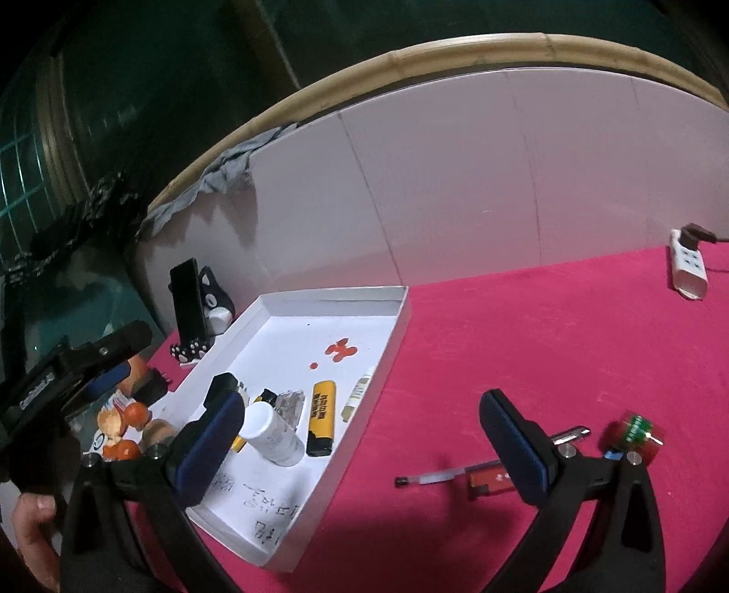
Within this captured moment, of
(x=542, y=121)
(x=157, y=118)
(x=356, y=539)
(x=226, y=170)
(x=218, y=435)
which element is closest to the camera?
(x=218, y=435)

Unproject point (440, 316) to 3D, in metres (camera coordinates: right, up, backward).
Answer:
(0.088, -0.011, -0.304)

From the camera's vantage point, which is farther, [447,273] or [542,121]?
[447,273]

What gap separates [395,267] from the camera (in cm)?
36.5

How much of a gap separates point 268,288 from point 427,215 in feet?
0.90

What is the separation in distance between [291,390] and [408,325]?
148 millimetres

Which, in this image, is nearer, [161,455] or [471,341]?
[161,455]

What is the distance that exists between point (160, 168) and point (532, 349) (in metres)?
0.77

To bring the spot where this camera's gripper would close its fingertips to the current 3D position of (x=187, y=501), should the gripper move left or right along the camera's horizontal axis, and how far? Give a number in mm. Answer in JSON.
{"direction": "left", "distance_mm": 51}

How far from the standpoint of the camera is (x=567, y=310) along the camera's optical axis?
0.759ft

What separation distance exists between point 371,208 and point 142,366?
0.49 m

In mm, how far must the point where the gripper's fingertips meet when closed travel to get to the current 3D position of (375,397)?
110

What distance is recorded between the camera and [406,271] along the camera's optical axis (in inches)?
14.34

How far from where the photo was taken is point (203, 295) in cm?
41.3

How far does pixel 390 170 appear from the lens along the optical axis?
29.2 cm

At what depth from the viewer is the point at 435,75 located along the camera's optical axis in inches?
9.35

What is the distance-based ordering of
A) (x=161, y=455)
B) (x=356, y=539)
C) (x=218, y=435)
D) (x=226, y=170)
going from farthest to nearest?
(x=226, y=170), (x=356, y=539), (x=218, y=435), (x=161, y=455)

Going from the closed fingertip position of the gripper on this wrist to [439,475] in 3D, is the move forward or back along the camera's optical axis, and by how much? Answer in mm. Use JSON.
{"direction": "forward", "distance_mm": 36}

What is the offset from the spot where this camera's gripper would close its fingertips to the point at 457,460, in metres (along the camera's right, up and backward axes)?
(0.067, -0.073, -0.041)

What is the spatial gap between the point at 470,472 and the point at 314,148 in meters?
0.36

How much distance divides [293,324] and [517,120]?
395 mm

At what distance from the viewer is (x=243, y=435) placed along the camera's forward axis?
180 mm

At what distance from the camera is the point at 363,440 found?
214mm

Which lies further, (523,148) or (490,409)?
(523,148)

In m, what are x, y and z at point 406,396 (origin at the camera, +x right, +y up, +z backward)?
(0.040, -0.079, -0.237)

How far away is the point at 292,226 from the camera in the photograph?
36.4cm

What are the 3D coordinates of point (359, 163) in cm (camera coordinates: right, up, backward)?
(-0.3, 16.5, -29.5)
